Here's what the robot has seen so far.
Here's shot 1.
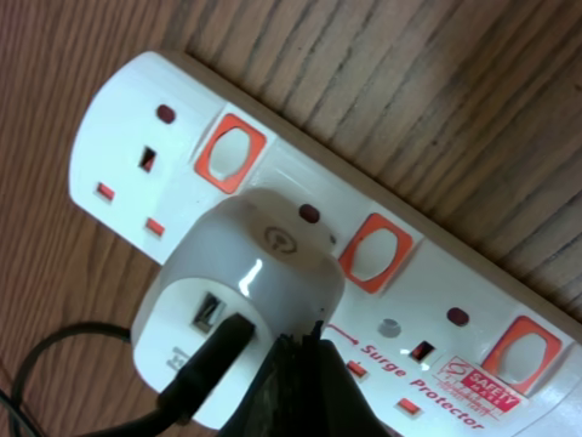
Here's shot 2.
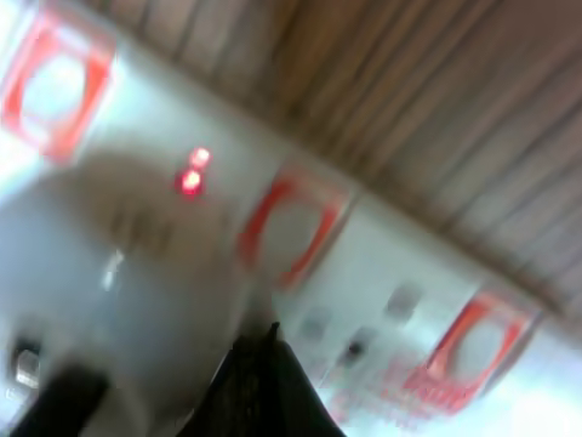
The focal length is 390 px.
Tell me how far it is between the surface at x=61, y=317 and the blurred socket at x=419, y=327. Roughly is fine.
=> 74 millimetres
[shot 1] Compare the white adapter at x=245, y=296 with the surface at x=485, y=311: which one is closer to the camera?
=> the white adapter at x=245, y=296
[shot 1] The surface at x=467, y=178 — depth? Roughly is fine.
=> 122 millimetres
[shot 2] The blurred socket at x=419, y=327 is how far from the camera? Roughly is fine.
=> 92 millimetres
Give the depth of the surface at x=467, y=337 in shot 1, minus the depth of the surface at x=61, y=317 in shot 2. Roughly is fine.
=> 60 millimetres
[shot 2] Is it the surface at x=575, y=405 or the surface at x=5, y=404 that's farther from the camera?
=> the surface at x=575, y=405
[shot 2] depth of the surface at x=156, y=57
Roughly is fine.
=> 85 millimetres
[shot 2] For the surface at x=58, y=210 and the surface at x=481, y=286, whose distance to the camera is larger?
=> the surface at x=481, y=286
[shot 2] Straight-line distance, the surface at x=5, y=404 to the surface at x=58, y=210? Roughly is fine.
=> 33 millimetres
